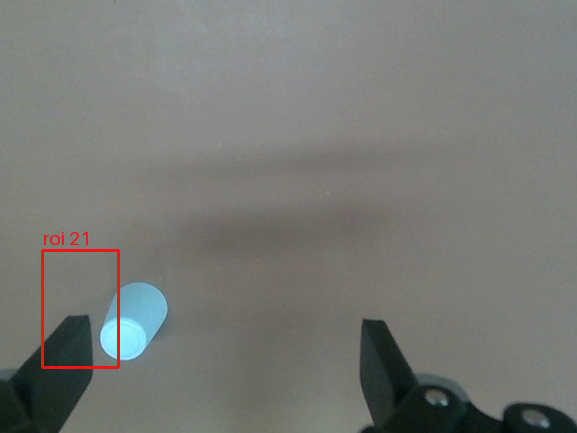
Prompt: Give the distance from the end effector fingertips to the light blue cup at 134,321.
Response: 0.427 metres.

